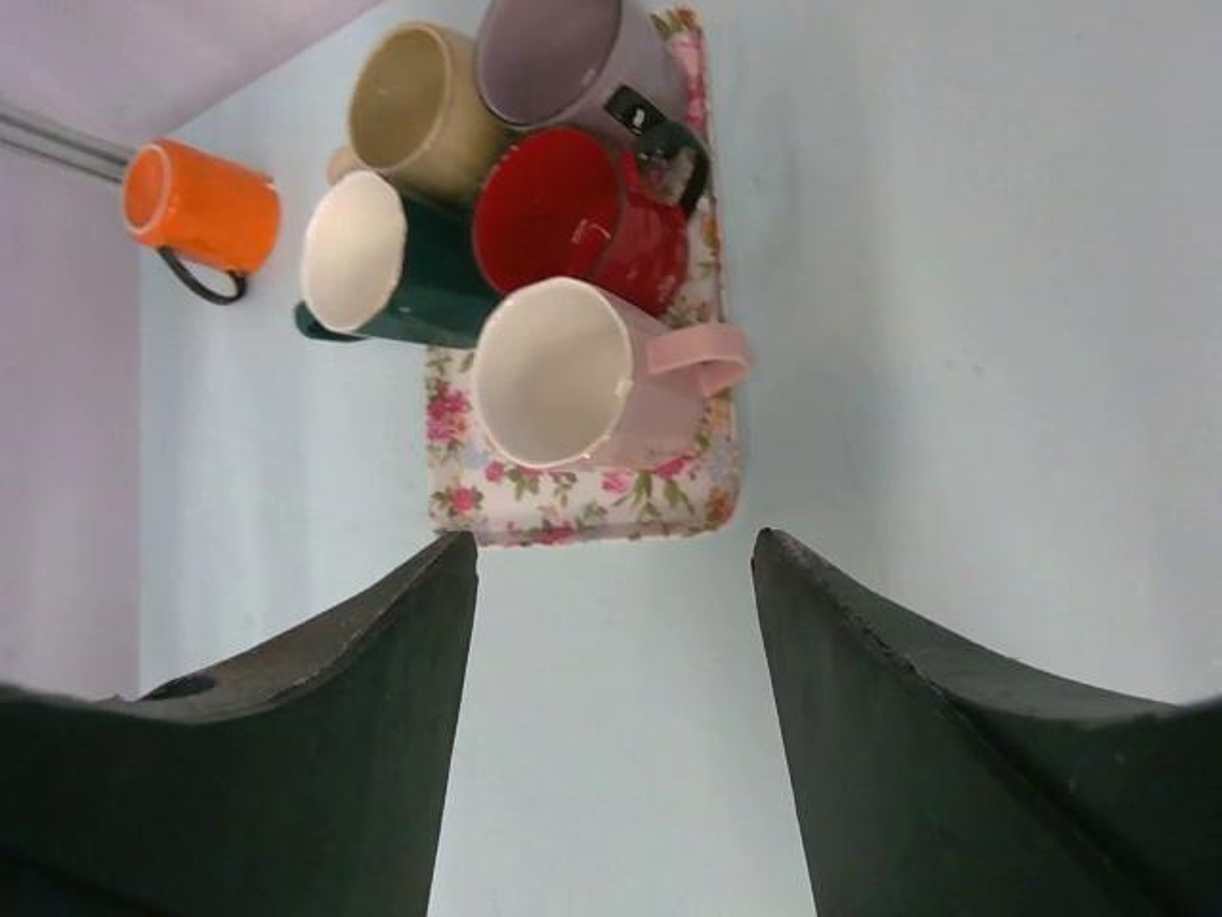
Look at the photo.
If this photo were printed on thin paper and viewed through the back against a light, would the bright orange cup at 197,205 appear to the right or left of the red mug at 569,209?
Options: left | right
right
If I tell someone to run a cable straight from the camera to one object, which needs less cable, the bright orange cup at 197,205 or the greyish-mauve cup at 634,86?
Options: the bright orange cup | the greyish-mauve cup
the greyish-mauve cup
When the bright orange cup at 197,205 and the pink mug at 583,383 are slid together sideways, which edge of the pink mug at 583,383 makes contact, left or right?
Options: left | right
left
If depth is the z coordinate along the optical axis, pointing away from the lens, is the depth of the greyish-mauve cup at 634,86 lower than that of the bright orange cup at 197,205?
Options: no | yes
yes
